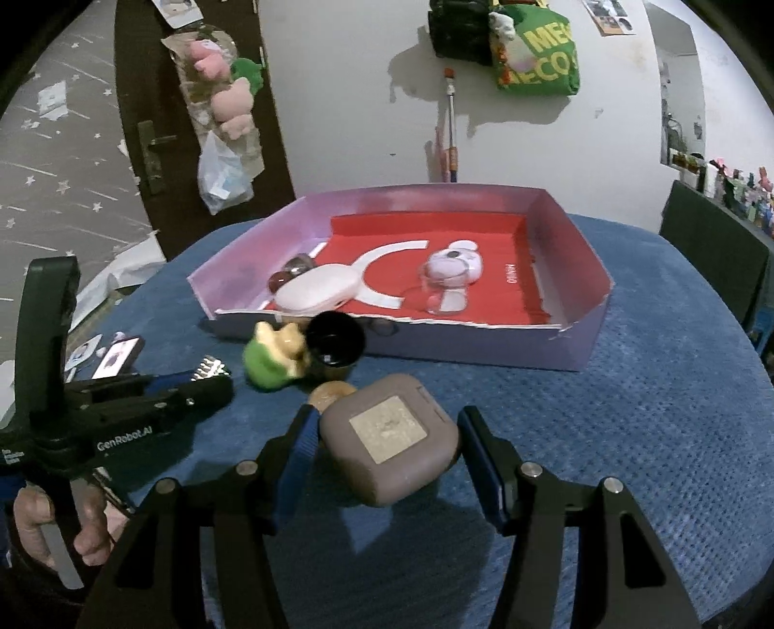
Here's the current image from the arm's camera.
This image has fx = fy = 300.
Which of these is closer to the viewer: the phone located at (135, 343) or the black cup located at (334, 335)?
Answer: the black cup
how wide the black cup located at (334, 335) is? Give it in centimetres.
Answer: approx. 3.5 cm
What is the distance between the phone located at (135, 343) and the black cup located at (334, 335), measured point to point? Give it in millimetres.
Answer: approx. 285 mm
